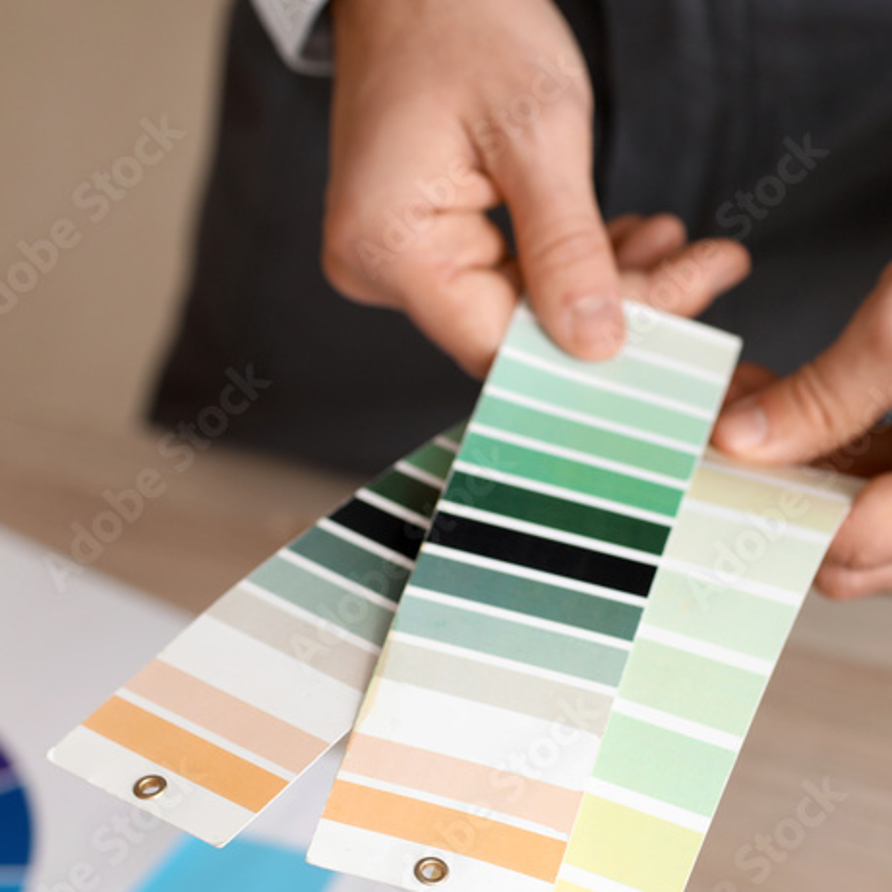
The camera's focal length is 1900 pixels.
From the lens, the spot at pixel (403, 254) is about twenty-four inches away.
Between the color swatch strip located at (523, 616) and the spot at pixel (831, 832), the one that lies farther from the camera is the spot at pixel (831, 832).
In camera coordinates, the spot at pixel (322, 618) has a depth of twenty inches.
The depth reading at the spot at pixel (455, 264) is twenty-four inches.
